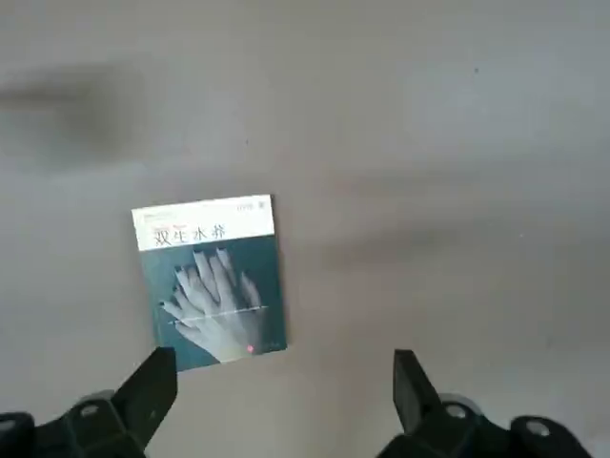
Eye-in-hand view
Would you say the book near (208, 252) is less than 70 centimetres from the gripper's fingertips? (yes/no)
yes
